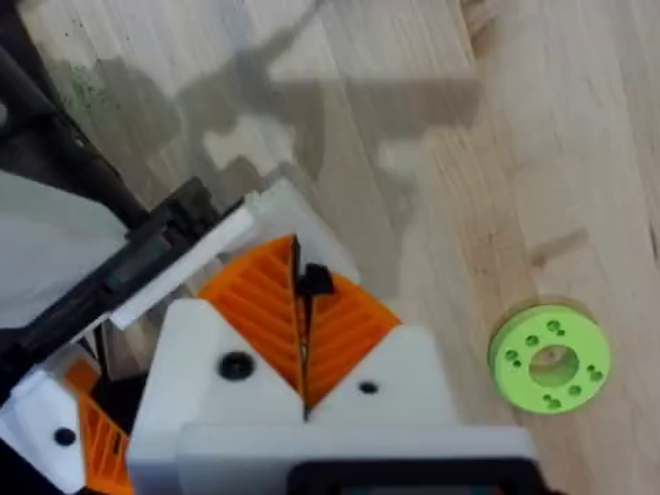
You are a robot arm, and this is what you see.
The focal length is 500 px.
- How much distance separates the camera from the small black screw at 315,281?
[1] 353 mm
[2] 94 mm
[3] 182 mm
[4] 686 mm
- [3]
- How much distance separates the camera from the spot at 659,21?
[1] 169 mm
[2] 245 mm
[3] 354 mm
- [3]
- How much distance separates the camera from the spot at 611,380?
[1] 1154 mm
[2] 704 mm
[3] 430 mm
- [3]
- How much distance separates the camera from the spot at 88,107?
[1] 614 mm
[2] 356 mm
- [2]
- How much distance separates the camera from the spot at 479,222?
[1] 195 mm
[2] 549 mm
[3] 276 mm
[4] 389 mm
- [4]
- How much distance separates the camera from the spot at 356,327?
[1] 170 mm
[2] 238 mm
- [1]
